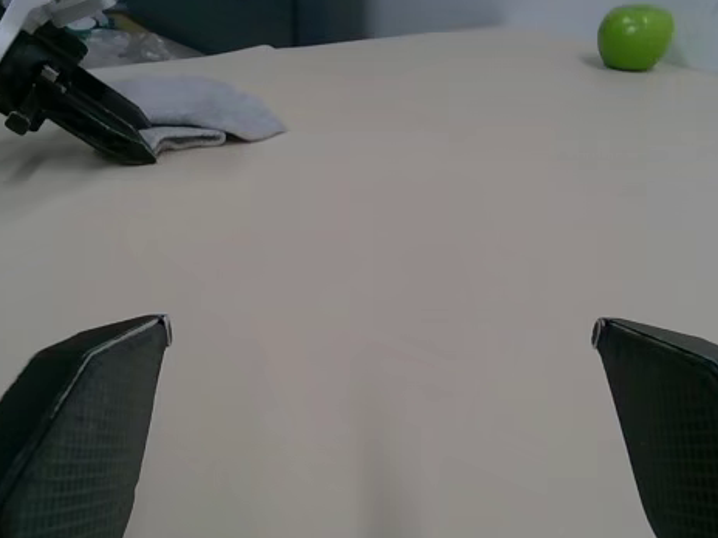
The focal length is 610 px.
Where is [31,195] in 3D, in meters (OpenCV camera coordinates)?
(-0.211, -0.047, 0.388)

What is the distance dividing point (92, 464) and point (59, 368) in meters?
0.012

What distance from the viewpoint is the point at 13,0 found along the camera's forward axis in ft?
1.138

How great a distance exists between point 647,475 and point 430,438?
0.401ft

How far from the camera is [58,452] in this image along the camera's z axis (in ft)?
0.205

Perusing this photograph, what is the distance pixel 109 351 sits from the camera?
0.256ft

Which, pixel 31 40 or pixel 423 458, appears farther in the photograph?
pixel 31 40

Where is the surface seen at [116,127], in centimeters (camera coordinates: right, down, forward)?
(-15.3, -8.9, 38.3)

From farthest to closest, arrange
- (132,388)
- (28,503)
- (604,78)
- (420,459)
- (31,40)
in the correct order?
(604,78)
(31,40)
(420,459)
(132,388)
(28,503)

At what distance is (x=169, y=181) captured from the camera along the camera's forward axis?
0.404 m

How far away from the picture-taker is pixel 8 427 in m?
0.061

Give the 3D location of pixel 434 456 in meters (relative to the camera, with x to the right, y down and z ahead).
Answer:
(0.024, 0.061, 0.194)

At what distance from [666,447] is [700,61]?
749 mm

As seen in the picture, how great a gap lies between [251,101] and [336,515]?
36.8 centimetres

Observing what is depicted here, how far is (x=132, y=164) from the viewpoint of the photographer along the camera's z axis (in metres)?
0.430

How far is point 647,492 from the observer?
84 millimetres

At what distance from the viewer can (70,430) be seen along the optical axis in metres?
0.065

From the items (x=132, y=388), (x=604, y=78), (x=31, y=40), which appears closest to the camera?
(x=132, y=388)

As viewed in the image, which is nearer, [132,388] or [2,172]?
[132,388]

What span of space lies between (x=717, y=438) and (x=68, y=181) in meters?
0.417

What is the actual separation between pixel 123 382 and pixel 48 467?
0.070ft

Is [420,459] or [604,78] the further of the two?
[604,78]

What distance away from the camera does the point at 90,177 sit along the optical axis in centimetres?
41.2
